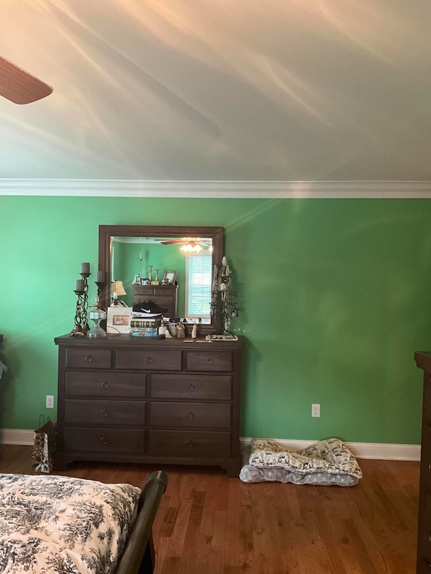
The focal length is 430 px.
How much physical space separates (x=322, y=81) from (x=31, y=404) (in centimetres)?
355

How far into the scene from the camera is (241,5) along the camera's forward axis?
141 cm

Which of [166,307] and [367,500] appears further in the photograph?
[166,307]

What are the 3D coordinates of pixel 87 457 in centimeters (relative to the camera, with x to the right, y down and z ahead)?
(-102, 136, 345)

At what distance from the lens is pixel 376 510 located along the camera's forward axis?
2938 millimetres

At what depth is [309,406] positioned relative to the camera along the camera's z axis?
382 centimetres

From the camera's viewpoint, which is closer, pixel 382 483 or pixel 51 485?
pixel 51 485

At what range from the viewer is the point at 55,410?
3.94 meters

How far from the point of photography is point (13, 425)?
3.95m

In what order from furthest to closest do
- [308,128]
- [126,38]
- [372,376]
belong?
[372,376]
[308,128]
[126,38]

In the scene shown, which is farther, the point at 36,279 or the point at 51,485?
the point at 36,279

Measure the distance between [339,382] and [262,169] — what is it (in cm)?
194

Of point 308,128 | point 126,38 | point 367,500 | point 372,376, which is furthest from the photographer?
point 372,376

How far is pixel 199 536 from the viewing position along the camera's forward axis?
2.59m

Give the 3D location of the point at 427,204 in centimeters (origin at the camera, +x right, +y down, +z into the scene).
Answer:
(183, -71, 375)

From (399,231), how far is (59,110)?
113 inches

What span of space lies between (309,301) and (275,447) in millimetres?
1277

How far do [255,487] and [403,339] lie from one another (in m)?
1.77

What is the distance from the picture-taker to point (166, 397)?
3.43m

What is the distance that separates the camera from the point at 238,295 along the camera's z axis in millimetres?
3852

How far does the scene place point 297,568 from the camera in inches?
91.7

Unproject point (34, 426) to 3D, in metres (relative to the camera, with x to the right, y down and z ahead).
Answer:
(-1.64, 1.27, 3.94)

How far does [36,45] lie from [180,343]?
2.25 meters
